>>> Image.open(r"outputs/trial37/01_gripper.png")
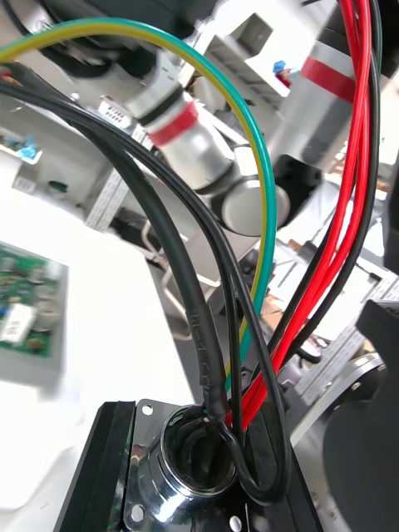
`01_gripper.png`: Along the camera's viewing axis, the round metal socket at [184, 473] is 8 cm out.
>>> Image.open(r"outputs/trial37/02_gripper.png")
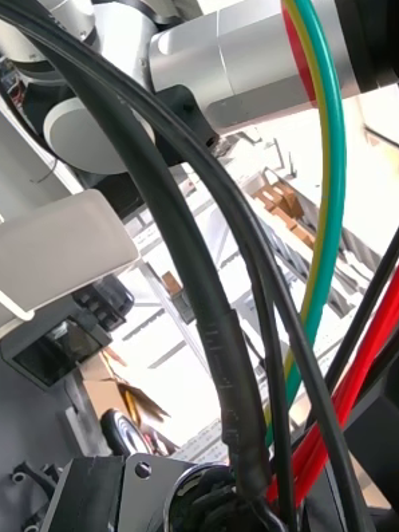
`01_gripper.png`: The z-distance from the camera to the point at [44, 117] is 230 cm.
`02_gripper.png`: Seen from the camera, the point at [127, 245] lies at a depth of 101 cm.
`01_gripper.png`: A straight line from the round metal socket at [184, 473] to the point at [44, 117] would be 270 cm long.
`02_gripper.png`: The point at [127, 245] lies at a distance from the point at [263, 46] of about 72 cm.
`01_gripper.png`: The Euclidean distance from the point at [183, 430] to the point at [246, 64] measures 282 cm.
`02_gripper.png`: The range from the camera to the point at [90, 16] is 35 cm.
